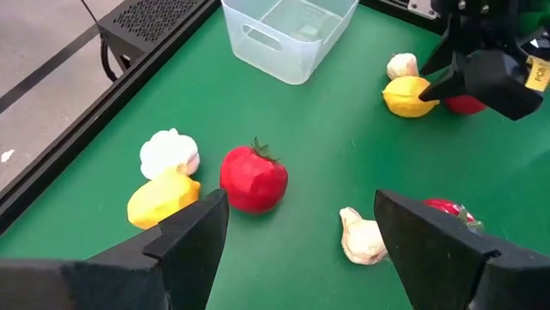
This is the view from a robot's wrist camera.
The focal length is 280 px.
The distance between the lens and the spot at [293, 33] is 0.44 meters.
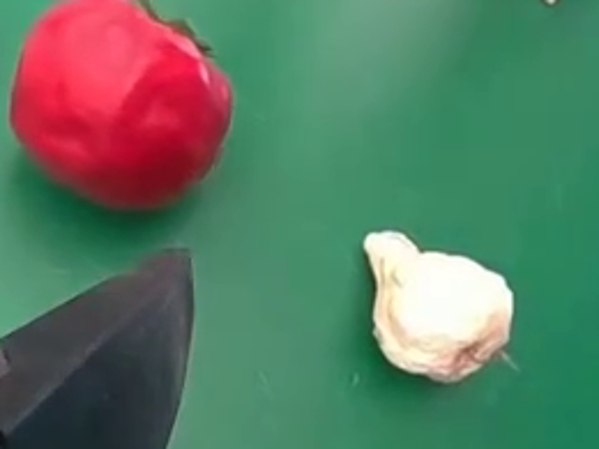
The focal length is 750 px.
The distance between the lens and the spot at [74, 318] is 0.08 meters.
